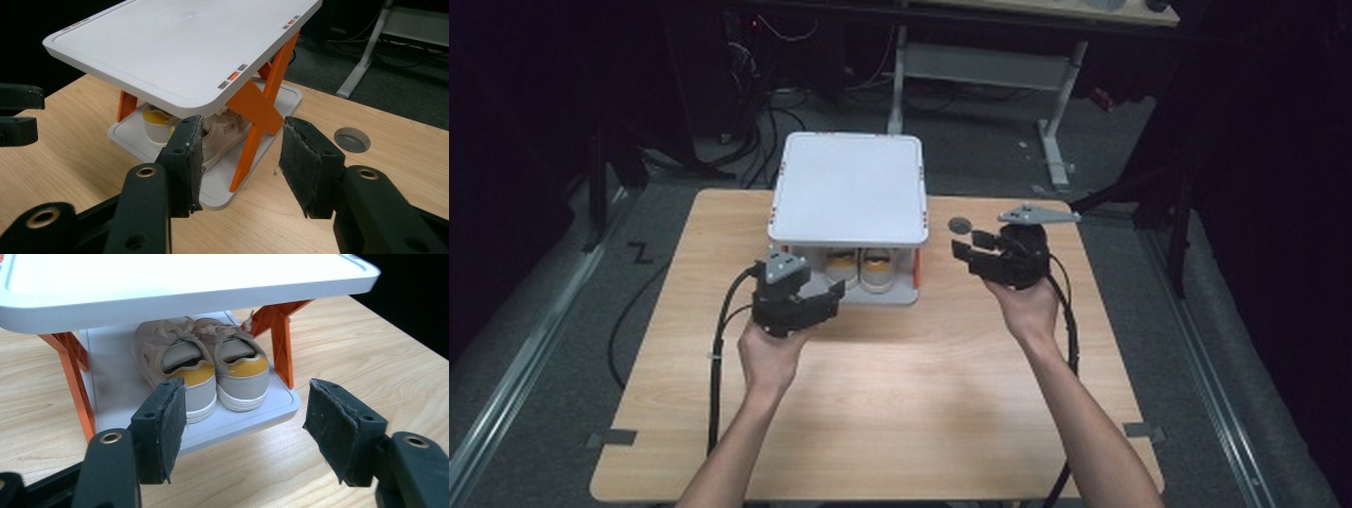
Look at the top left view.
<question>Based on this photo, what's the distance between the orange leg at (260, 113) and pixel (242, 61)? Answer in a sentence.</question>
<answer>Pixel (242, 61) lies at a distance from the orange leg at (260, 113) of about 7.4 cm.</answer>
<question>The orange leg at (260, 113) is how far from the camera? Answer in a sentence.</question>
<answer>Seen from the camera, the orange leg at (260, 113) lies at a depth of 24.9 cm.</answer>
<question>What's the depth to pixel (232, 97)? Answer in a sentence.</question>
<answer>From the viewpoint of this photo, pixel (232, 97) is 19.4 cm away.</answer>
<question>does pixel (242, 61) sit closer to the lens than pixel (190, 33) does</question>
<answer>yes</answer>
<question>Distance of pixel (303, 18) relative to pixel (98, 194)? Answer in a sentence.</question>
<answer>The distance from pixel (98, 194) to pixel (303, 18) is 33.9 cm.</answer>
